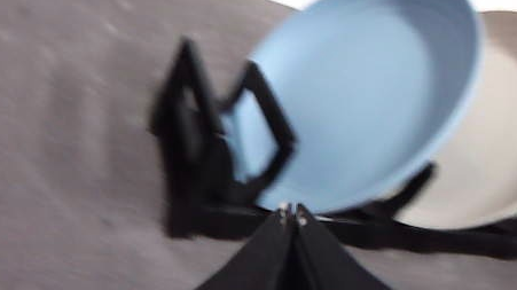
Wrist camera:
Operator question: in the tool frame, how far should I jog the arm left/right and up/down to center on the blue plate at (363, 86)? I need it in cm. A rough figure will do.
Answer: Move the gripper 5 centimetres right and 4 centimetres down.
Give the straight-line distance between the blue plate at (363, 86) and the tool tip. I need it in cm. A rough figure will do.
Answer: It's 26 centimetres.
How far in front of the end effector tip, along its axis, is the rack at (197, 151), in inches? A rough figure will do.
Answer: Roughly 6 inches.
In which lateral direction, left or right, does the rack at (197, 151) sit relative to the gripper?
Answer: The answer is left.
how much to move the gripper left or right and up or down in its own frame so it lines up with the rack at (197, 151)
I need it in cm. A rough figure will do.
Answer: The sideways and vertical offset from the gripper's axis to the rack at (197, 151) is 5 centimetres left and 5 centimetres down.
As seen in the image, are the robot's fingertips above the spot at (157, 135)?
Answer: No.
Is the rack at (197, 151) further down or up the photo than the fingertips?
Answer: In the photo, the rack at (197, 151) appears further up.
